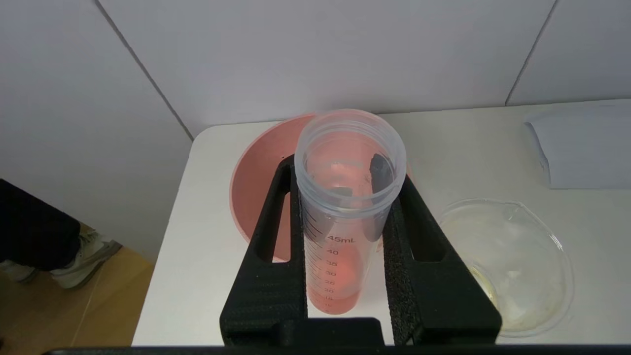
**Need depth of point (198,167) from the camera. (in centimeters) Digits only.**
38.7

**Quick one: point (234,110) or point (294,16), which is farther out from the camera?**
point (234,110)

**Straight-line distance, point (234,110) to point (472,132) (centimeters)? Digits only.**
28.2

